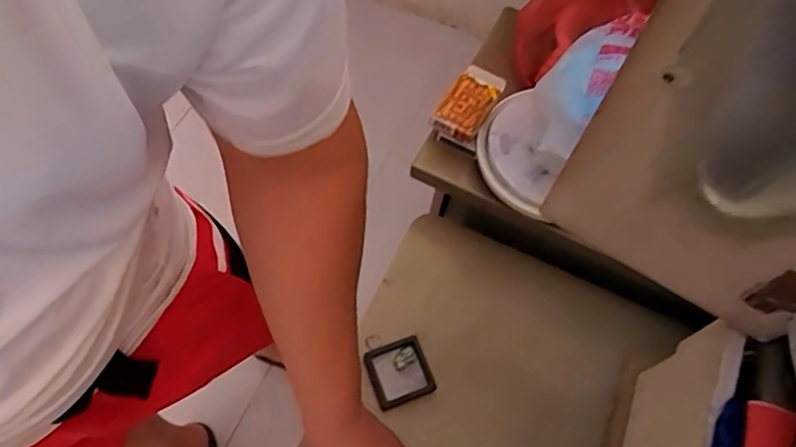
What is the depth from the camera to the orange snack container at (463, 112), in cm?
75.2
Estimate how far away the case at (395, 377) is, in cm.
66.3
